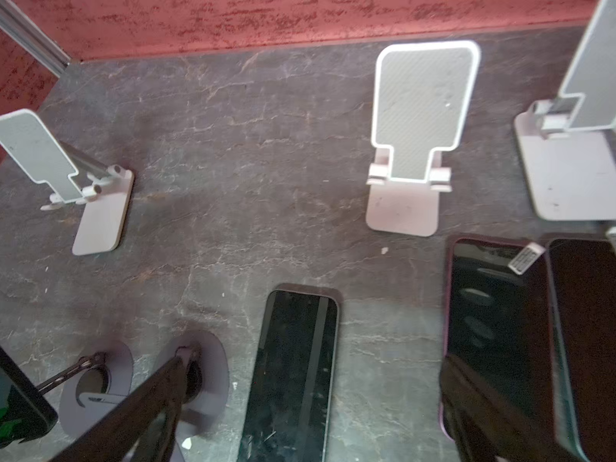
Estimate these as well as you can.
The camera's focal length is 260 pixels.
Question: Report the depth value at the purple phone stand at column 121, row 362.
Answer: 27.2 centimeters.

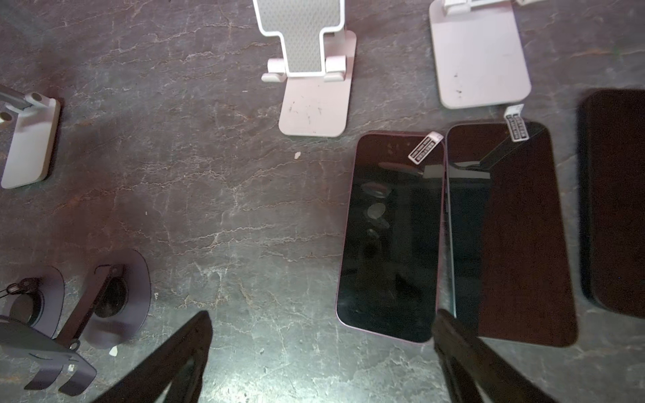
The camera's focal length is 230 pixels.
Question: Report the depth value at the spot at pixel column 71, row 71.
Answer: 32.2 centimeters.

